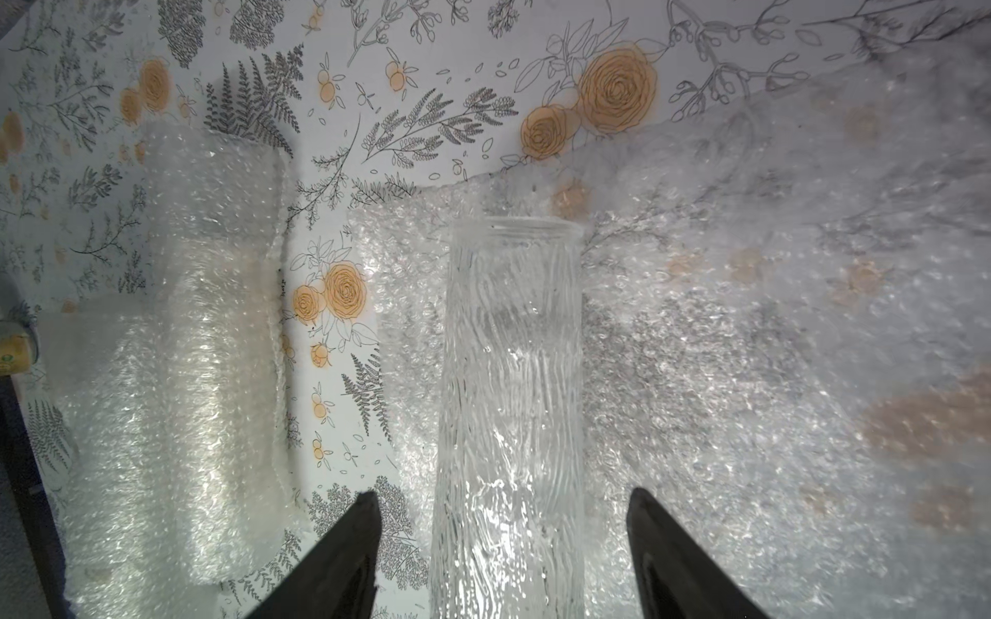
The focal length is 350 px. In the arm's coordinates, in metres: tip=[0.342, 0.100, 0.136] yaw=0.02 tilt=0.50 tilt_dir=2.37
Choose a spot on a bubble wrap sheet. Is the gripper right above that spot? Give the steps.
Bubble wrap sheet: pixel (786, 259)
Where the gripper would land: (574, 379)
Offset right in the picture ≈ 0.098 m
Offset up in the picture ≈ 0.066 m
Picture right, in the arm's axes = (cos(yaw), sin(yaw)) = (cos(0.02), sin(0.02)) = (1.000, 0.020)
Picture up, in the arm's axes = (-sin(yaw), cos(yaw)) = (-0.020, 1.000)
Move = offset right · picture right + offset up · picture up = 0.098 · (1.000, 0.020) + 0.066 · (-0.020, 1.000) = (0.097, 0.068) m
Target = tip + move = (0.342, 0.100) + (0.097, 0.068) = (0.439, 0.168) m
Distance to move = √(0.097² + 0.068²) = 0.118 m
Lined up (within 0.02 m)? 0.118 ≥ 0.02, so no
